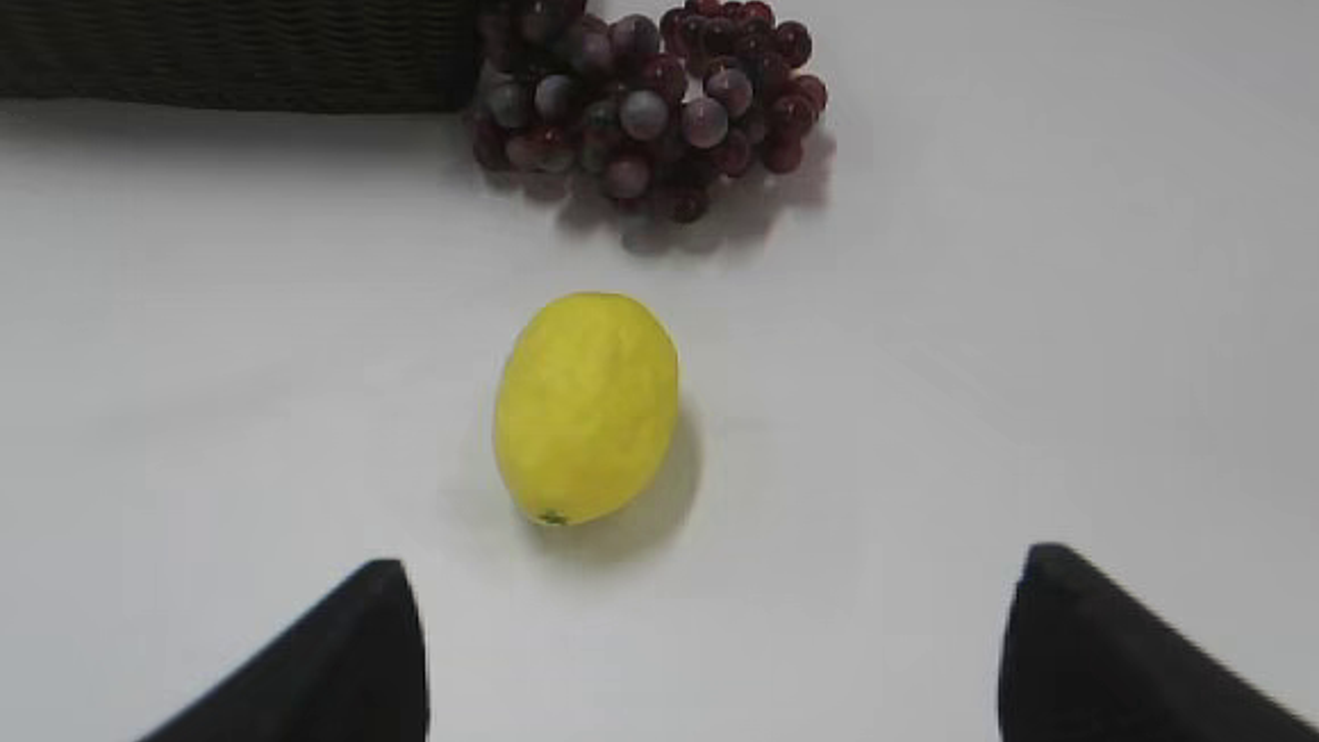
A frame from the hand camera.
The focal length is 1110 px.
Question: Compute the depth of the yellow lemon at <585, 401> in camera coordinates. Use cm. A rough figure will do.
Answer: 33 centimetres

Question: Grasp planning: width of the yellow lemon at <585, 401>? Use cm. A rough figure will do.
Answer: 6 centimetres

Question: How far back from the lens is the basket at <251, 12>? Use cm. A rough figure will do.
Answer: 42 centimetres

